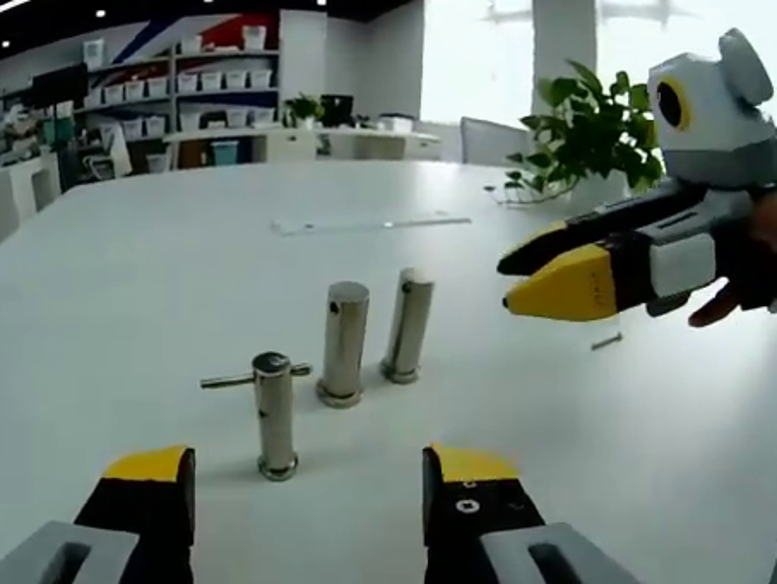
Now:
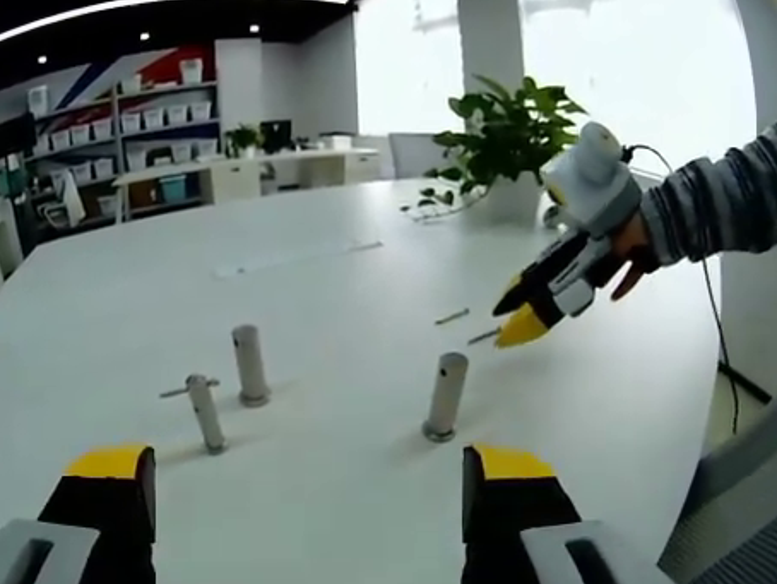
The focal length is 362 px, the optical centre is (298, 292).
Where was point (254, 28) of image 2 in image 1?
[321, 1]
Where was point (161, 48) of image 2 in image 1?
[224, 13]
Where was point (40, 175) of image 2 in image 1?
[88, 127]
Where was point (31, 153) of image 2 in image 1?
[82, 104]
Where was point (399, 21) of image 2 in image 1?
[471, 10]
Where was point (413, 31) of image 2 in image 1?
[485, 21]
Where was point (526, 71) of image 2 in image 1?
[598, 76]
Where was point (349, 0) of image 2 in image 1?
out of view
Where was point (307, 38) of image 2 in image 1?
[374, 17]
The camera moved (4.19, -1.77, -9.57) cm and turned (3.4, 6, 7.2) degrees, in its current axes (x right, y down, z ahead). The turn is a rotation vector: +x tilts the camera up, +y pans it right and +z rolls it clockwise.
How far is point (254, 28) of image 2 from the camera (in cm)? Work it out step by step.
In image 1: (321, 1)
Lens distortion: too large to triangulate
Depth by eye ≈ 471.7 cm
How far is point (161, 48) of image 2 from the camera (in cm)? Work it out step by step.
In image 1: (224, 13)
Lens distortion: too large to triangulate
Depth by eye ≈ 450.0 cm
